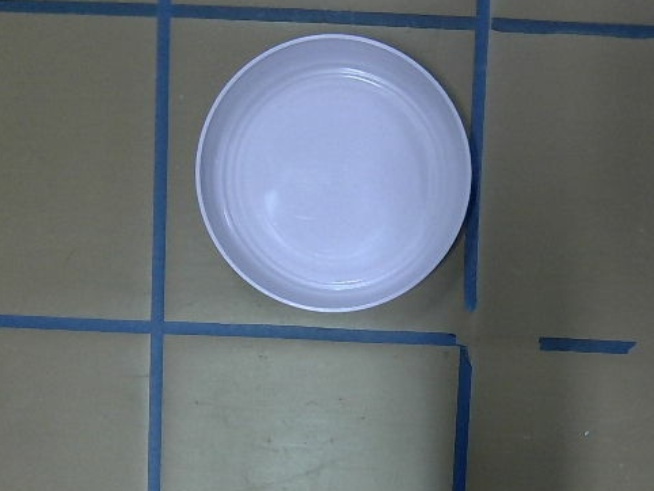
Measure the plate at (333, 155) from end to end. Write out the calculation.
Real size ≈ 20.2 cm
Endpoints: (333, 34), (333, 311)
Size in pixels = 311 - 34 = 277 px
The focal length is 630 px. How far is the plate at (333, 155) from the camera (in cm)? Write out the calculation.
Depth = focal length * real size / size in pixels = 630 * 20.2 / 277 = 45.9 cm
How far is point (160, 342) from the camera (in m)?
0.487
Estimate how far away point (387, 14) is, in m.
0.470
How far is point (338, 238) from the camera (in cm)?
47.9
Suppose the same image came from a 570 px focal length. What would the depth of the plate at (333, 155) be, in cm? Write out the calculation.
Depth = focal length * real size / size in pixels = 570 * 20.2 / 277 = 41.6 cm
